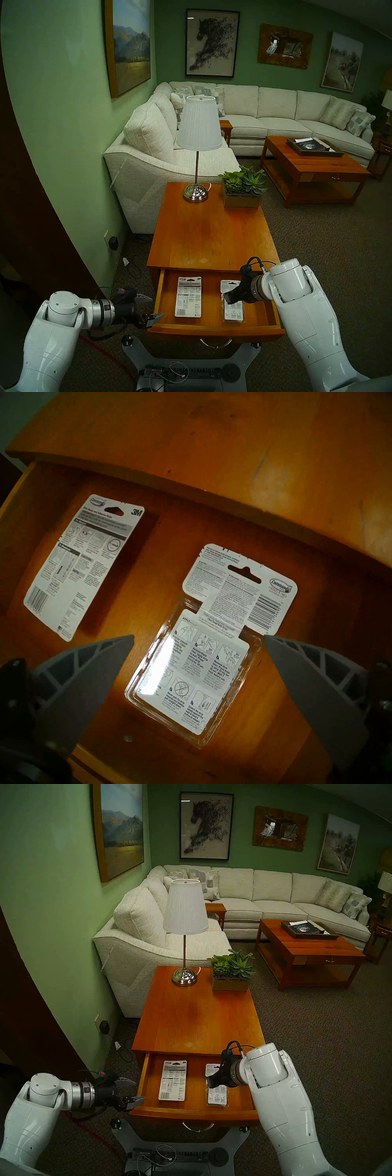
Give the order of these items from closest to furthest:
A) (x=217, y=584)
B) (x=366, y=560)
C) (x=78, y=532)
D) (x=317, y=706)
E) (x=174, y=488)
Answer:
(x=317, y=706), (x=366, y=560), (x=174, y=488), (x=217, y=584), (x=78, y=532)

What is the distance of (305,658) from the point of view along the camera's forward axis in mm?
71

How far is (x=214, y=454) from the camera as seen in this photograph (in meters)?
0.13

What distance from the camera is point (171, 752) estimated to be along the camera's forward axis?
0.533 feet

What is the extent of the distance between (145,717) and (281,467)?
0.26 meters

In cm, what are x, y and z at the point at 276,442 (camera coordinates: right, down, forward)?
(5.8, -10.7, 12.4)

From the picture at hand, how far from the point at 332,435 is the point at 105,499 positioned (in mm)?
257

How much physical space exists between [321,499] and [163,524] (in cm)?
17.6

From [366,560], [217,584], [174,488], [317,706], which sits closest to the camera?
[317,706]

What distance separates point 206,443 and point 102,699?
0.17 m

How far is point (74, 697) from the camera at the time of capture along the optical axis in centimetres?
6.3

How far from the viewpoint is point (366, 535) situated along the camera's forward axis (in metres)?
0.10

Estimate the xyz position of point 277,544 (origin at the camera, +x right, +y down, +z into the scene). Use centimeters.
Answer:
(9.3, -4.9, 21.3)

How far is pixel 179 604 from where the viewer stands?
0.18m

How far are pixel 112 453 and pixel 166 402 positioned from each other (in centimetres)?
7.4

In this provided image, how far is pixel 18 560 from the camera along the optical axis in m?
0.23

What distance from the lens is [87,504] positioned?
24.1cm

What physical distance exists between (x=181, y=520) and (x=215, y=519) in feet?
0.13

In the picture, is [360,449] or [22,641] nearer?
[360,449]

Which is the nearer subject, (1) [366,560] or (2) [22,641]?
(1) [366,560]

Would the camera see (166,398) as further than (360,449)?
Yes

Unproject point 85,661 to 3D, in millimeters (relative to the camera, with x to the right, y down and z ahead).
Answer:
(-47, 31, 76)

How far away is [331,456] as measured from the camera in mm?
117
